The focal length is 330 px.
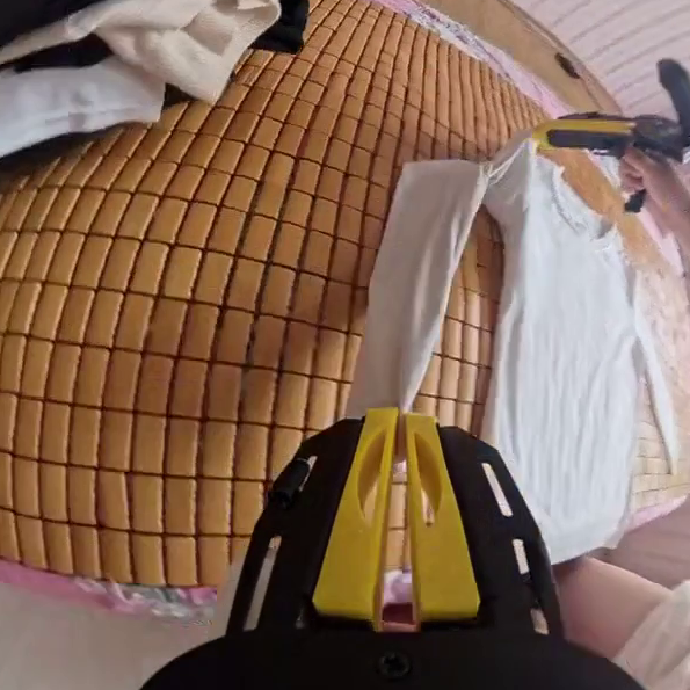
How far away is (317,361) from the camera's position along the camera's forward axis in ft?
0.905

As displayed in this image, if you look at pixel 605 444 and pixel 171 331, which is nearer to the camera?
pixel 171 331

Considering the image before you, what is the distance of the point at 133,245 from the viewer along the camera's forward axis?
0.234 m

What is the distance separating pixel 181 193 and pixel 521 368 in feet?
1.340

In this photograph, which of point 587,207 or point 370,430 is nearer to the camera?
point 370,430

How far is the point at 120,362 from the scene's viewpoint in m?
0.218

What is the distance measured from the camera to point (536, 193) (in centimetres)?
46.2

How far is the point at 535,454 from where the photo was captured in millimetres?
353

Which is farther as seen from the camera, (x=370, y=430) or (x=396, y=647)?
(x=370, y=430)

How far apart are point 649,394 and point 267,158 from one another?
35.29 inches

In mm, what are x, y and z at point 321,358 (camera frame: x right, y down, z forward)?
(-20, 11, 277)

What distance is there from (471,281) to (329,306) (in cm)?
18.2

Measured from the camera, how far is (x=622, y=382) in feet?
1.599

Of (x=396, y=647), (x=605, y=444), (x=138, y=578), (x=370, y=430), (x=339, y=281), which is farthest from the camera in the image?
(x=605, y=444)

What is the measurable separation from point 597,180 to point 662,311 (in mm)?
459

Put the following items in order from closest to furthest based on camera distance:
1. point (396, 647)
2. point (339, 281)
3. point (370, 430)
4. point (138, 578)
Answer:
point (396, 647) < point (370, 430) < point (138, 578) < point (339, 281)

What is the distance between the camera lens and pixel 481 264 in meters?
0.380

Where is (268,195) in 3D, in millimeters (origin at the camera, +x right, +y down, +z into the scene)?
(-72, -137, 287)

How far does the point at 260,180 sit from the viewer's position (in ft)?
0.940

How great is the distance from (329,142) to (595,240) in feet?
1.802

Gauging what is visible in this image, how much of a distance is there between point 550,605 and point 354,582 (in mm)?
44

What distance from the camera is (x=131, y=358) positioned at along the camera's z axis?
22.2 centimetres

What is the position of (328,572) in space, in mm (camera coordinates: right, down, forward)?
(-5, 48, 60)
